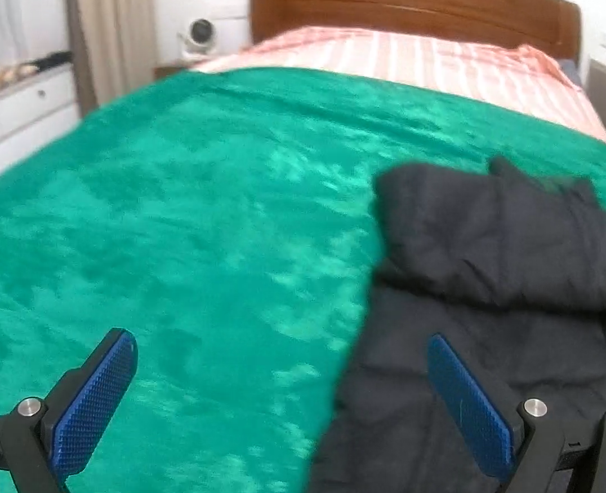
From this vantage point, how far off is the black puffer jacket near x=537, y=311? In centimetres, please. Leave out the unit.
25.4
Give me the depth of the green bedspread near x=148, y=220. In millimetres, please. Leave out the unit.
382
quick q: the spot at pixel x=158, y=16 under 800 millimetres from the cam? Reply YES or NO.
NO
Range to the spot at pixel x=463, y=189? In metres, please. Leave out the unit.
0.340
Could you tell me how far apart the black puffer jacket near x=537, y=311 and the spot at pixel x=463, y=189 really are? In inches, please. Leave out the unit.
5.9
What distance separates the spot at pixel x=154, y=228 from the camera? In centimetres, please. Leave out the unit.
36.9
